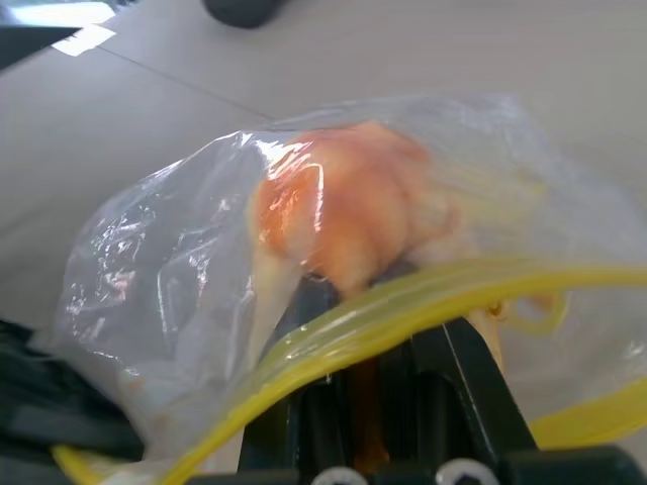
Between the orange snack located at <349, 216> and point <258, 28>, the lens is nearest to the orange snack located at <349, 216>.
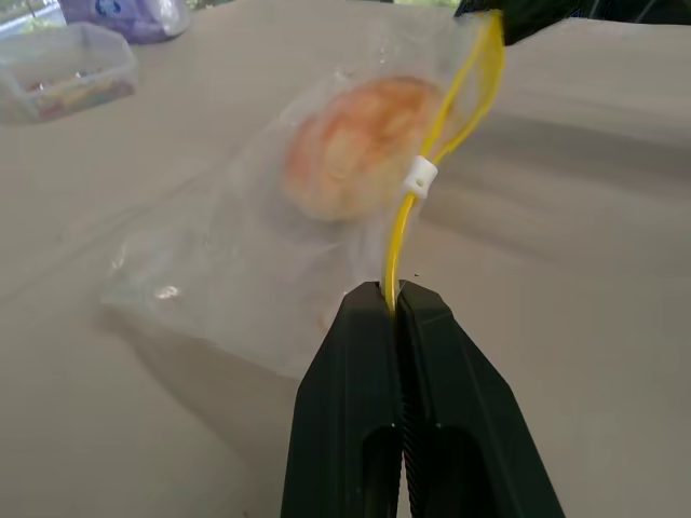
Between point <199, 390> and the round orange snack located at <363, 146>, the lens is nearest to point <199, 390>.
